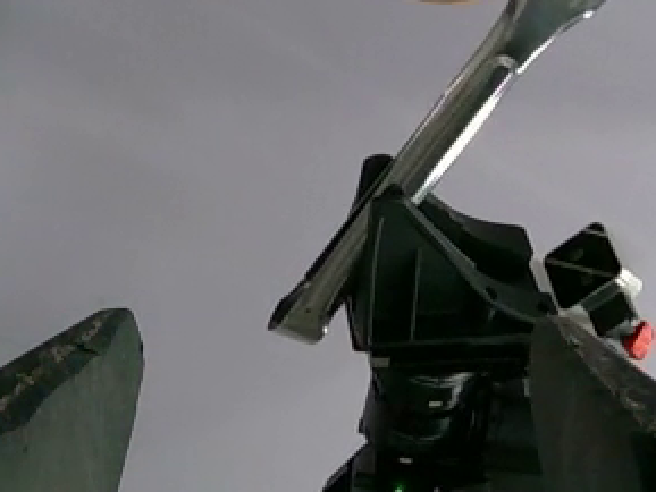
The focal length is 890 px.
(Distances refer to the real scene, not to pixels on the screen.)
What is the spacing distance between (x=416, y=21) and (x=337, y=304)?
526 millimetres

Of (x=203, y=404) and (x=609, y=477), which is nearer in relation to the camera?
(x=609, y=477)

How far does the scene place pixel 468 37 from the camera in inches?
35.43

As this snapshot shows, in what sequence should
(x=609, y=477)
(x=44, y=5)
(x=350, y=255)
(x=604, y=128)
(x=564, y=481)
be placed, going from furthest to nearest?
(x=604, y=128) > (x=44, y=5) > (x=350, y=255) > (x=564, y=481) > (x=609, y=477)

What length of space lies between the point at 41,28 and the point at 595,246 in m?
0.60

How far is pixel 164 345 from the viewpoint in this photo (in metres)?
0.92

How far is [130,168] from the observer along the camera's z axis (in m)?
0.89

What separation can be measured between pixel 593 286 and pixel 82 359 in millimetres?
398

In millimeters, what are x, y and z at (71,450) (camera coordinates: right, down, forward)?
(-33, 26, 116)

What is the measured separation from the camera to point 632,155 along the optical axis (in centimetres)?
92.9

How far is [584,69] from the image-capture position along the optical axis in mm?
913

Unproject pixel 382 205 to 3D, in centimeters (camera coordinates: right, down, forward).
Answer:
(2.4, -1.8, 39.0)

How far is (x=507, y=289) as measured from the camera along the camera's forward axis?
0.44 meters

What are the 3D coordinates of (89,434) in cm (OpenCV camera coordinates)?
(-3.2, 2.6, 12.3)

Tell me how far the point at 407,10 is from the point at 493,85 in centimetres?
55.8

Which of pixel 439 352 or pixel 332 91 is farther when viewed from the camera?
pixel 332 91

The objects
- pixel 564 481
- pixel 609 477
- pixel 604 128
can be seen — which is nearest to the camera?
pixel 609 477

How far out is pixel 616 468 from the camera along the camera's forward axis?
0.324 ft

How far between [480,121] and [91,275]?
2.019 ft

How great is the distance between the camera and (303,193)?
909mm

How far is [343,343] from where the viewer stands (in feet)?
3.05

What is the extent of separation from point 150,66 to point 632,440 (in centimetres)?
83.6

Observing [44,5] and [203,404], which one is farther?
[203,404]
